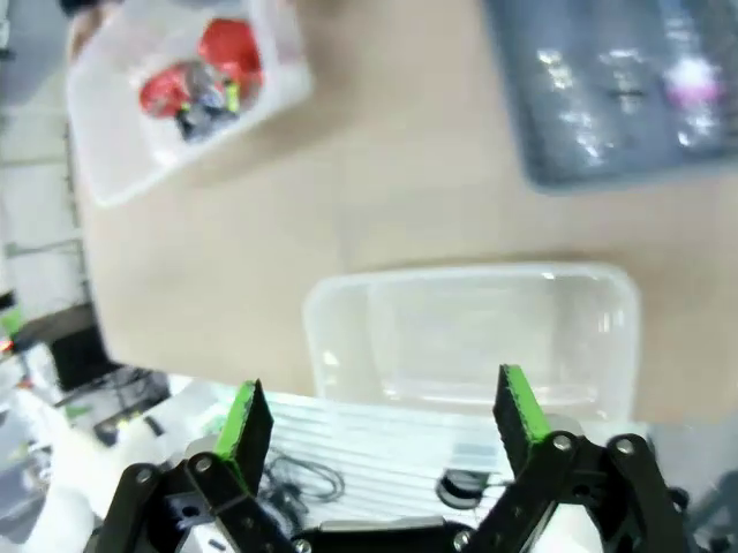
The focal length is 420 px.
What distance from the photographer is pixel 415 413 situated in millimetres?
531

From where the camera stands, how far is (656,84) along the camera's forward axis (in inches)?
12.19

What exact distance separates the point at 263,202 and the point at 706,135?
1.790ft

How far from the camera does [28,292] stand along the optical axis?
2225 mm

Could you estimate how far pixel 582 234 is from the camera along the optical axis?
39.2 centimetres

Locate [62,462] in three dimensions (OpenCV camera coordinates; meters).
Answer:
(-0.642, 0.371, 0.651)

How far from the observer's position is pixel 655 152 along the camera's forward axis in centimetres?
33.1

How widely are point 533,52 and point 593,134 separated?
4.12 inches

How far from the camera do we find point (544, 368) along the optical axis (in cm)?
44.3

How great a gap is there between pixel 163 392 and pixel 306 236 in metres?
2.016

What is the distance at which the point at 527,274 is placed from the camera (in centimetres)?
41.7

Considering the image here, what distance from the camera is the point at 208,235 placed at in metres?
0.618

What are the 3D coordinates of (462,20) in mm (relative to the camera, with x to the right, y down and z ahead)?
(101, -288, 384)

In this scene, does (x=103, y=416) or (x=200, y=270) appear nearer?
(x=200, y=270)

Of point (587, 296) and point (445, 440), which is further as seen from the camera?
point (445, 440)

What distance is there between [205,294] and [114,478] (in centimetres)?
41.0

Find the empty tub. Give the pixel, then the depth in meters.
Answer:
(474, 334), 0.471 meters

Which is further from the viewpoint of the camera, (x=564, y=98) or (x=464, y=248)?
(x=464, y=248)
